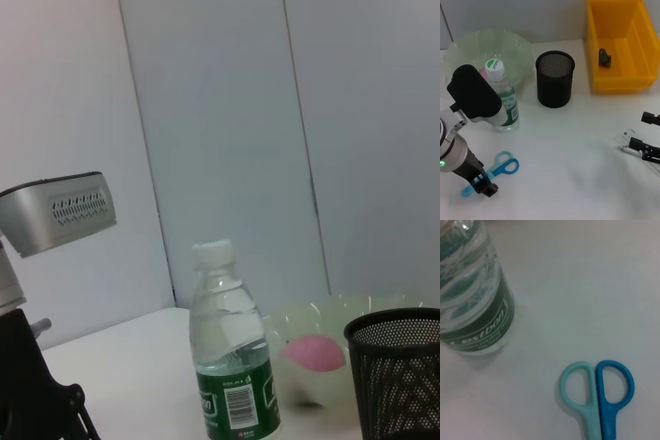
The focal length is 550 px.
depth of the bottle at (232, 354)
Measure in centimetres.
Depth: 40.9 centimetres.

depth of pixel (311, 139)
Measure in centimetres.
67.3 centimetres, roughly.

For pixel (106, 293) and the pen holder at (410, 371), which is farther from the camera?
That's pixel (106, 293).

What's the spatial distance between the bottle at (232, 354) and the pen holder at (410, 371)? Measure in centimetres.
They're about 12.6 centimetres apart.

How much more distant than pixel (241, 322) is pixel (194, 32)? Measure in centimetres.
Depth difference is 40.3 centimetres.

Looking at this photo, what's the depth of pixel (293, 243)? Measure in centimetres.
Close to 73.5 centimetres.

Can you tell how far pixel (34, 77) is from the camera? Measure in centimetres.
Its depth is about 88.7 centimetres.

